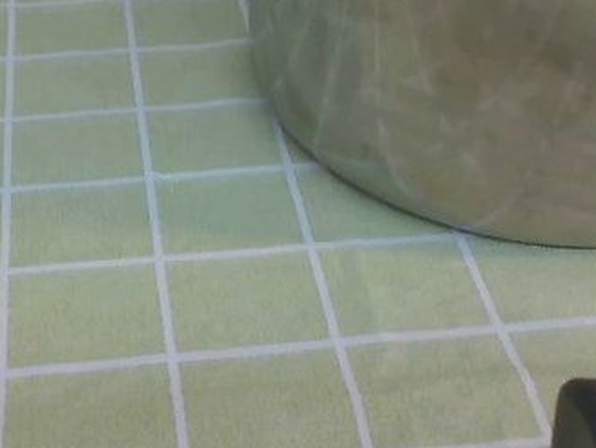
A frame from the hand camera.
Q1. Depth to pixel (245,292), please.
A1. 35.3 cm.

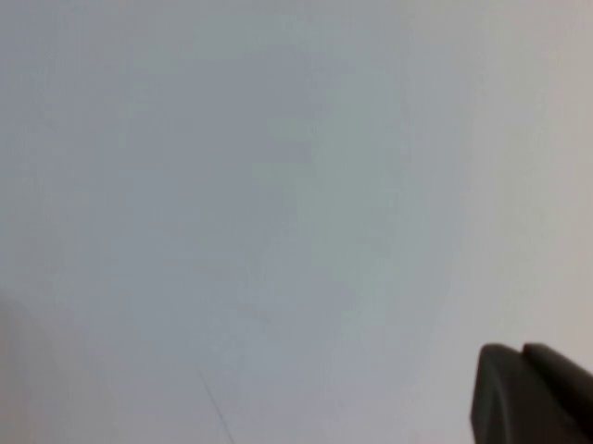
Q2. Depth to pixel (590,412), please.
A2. 9.0 cm.

